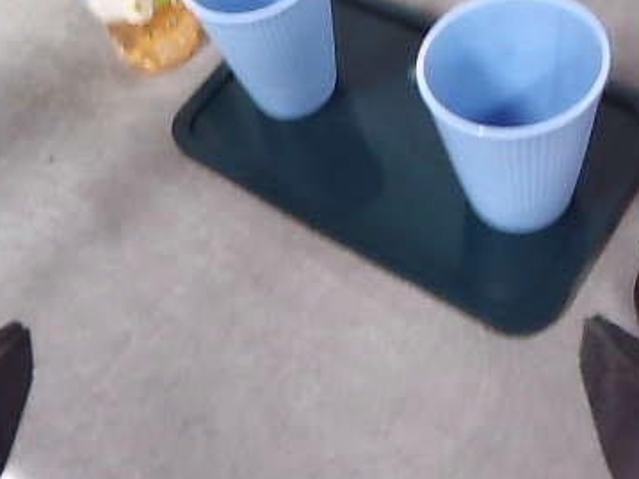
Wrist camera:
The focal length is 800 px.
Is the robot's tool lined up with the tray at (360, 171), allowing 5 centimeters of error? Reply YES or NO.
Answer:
NO
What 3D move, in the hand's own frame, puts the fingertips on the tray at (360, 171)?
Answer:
3.2 centimeters to the right, 11.0 centimeters down, 33.2 centimeters forward
